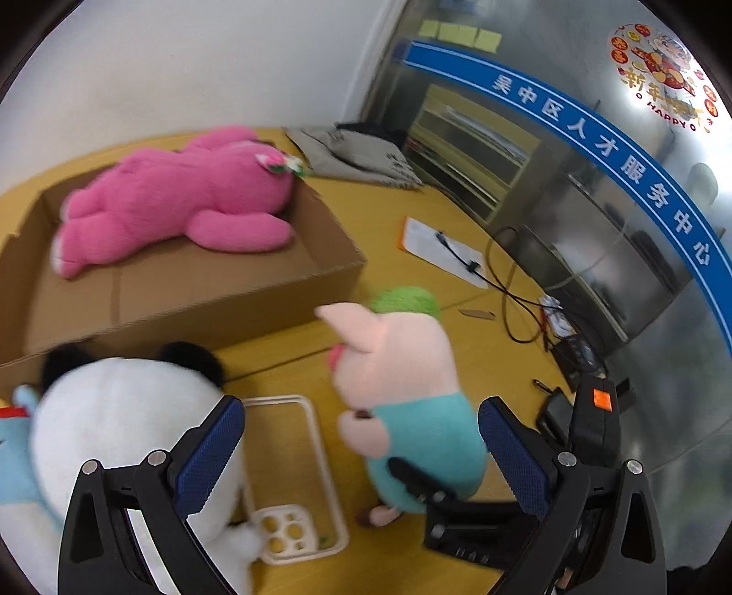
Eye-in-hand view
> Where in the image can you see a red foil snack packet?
no red foil snack packet in this image
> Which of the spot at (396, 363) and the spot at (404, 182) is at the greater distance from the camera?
the spot at (404, 182)
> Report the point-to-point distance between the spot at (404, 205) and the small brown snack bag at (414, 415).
no small brown snack bag visible
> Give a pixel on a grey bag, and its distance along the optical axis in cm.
(362, 156), 61.9 centimeters
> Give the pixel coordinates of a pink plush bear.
(183, 202)
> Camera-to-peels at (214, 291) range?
no peels visible
